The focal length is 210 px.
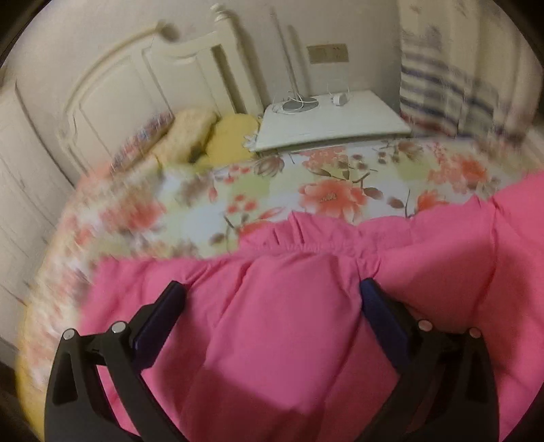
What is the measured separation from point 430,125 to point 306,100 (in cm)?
51.8

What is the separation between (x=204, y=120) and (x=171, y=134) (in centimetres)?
16.2

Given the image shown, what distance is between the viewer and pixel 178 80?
29.27 inches

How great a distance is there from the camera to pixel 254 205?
0.849 feet

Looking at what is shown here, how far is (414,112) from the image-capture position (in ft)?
1.744

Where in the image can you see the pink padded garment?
[288, 305]

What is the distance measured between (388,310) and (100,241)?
37.6 centimetres

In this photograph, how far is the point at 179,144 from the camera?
2.270ft

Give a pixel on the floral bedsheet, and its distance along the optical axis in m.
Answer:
[326,197], 0.237 m

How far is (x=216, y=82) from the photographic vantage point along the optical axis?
0.764m

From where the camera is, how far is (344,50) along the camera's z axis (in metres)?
0.636

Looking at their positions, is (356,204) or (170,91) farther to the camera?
(170,91)

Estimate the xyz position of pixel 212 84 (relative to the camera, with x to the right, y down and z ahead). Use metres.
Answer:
(-0.265, -0.633, 0.773)

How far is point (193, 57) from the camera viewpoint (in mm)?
658

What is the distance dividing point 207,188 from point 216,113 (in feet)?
2.544

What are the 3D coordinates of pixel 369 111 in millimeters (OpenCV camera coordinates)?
(358, -409, 626)

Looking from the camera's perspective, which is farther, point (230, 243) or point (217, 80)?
point (217, 80)

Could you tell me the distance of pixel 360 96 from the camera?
0.725 m

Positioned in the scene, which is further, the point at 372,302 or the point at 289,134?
the point at 289,134
